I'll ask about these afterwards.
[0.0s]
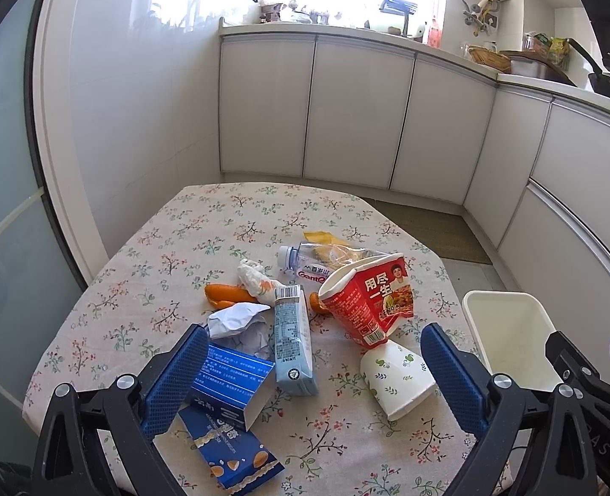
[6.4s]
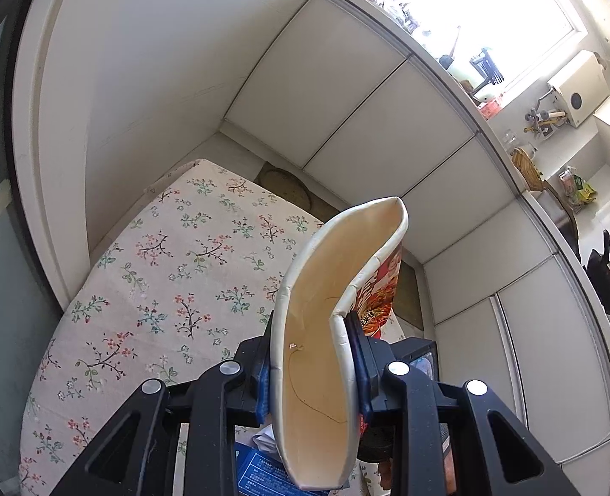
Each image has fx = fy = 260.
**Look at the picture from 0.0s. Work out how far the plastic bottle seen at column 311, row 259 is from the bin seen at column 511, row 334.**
Close to 47.2 centimeters.

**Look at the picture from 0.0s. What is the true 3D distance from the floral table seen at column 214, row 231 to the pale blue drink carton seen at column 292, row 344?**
Best guess: 30.5 centimeters.

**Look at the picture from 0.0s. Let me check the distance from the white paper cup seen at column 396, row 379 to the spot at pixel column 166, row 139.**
approx 86.9 centimeters

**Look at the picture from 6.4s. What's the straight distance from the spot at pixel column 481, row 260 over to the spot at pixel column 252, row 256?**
Somewhere around 104.5 centimeters.

